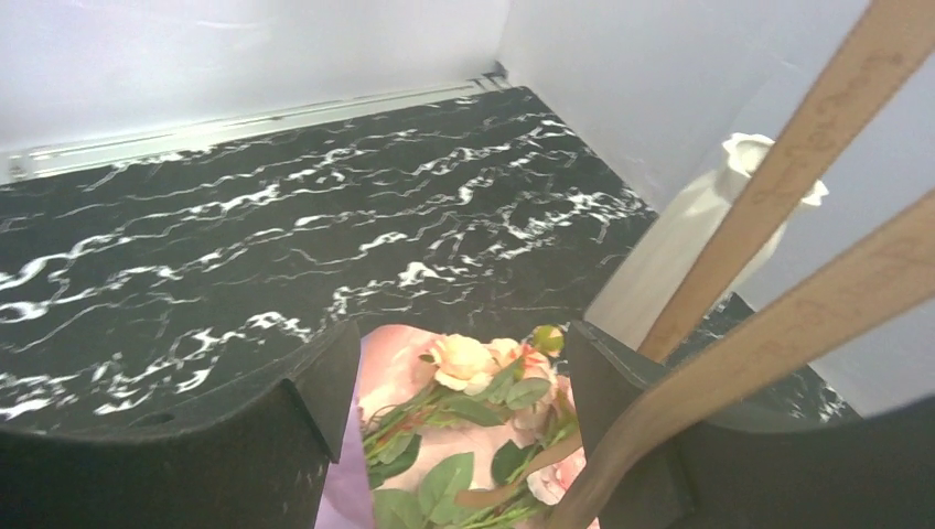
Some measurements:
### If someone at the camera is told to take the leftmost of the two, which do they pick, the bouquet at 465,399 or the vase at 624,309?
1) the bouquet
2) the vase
1

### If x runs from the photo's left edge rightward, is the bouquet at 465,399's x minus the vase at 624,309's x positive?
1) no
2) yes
1

